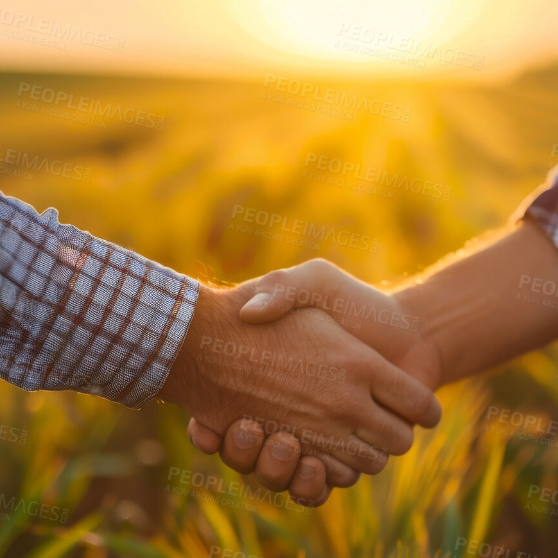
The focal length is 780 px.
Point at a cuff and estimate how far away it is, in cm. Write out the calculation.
Position in the image: (123, 323)
Opposite edges: (117, 400), (128, 252)
Apparent size = √((128 - 117)² + (400 - 252)²) = 148 px
Physical size ≈ 8.5 cm
Distance from the camera = focal length · physical size / apparent size = 780 · 8.5 / 148 = 44.8 cm
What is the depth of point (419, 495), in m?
0.519
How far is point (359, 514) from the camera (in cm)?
51.0
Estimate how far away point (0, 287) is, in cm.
41.1
